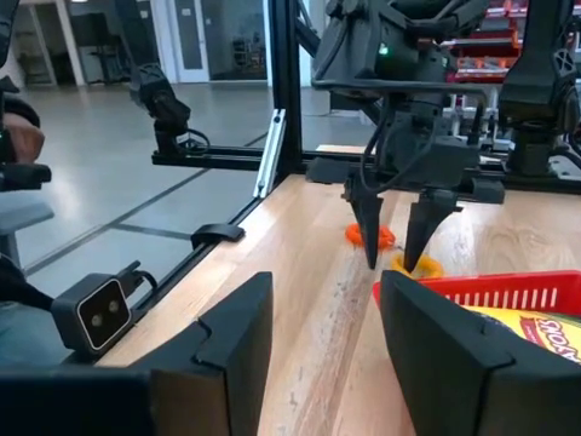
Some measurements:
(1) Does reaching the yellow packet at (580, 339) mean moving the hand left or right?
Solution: Right.
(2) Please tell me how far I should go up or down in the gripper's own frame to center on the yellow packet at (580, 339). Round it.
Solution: 0.09 meters down.
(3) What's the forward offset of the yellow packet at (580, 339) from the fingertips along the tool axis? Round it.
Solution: Approx. 0.09 meters.
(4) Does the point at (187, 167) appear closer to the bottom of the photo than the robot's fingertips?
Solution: No.
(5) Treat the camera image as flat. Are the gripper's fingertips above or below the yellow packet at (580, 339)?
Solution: Above.
